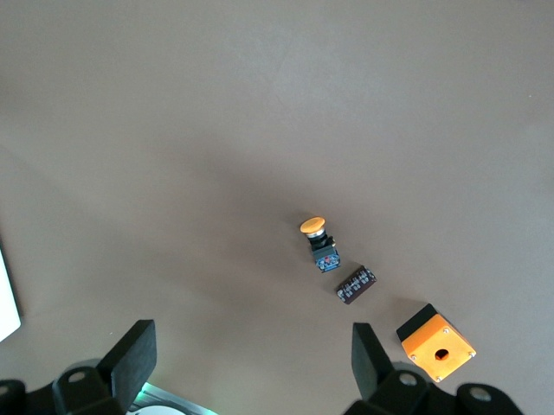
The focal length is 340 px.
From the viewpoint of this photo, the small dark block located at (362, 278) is 52.0 cm away.
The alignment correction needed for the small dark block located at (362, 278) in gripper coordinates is 14.3 cm to the right and 9.0 cm down.
